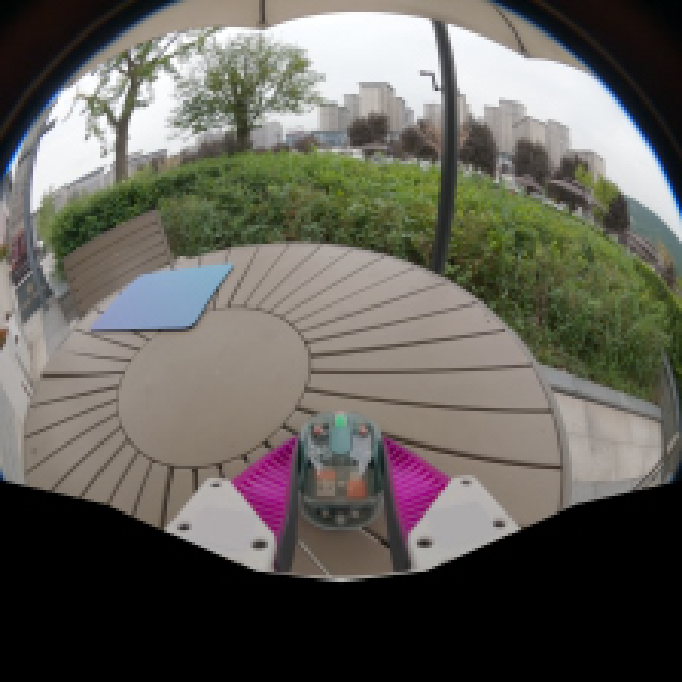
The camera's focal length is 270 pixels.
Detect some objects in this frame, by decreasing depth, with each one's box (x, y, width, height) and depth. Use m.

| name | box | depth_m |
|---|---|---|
| black metal pole | [432, 21, 28, 253] | 0.550 |
| blue mouse pad | [91, 265, 143, 67] | 0.382 |

